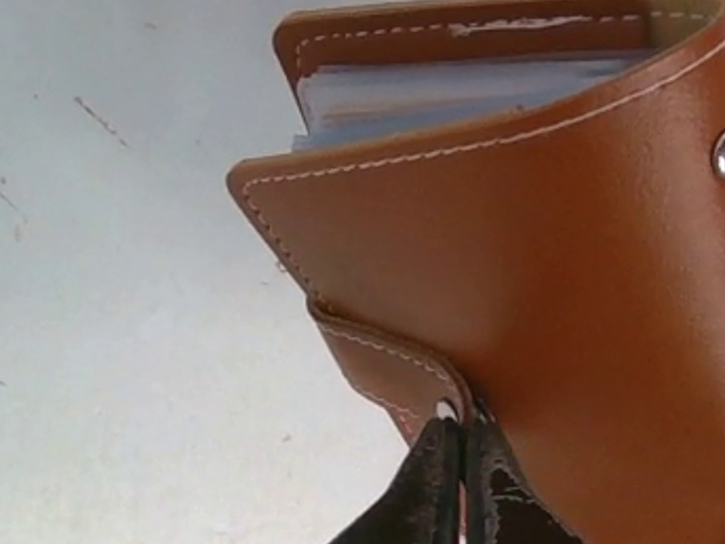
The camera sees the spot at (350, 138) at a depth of 13.0cm.
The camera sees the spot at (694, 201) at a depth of 10.8cm.
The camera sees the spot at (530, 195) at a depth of 11.2cm.
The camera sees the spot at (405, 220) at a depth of 12.3cm.
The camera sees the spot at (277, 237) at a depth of 13.7cm.
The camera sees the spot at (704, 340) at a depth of 11.9cm.
